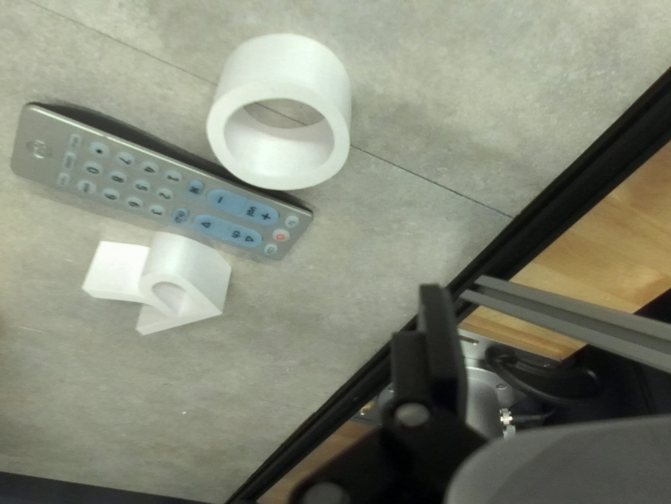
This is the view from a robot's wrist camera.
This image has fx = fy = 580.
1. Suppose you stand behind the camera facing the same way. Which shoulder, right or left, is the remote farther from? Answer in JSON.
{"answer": "right"}
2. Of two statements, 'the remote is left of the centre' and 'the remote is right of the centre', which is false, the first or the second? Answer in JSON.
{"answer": "the second"}
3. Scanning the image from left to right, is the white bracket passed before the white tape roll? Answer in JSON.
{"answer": "yes"}
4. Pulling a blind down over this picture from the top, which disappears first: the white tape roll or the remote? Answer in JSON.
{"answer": "the white tape roll"}
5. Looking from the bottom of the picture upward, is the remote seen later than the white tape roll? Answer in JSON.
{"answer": "no"}
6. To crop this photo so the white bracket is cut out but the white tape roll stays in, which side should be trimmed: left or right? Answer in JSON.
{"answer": "left"}
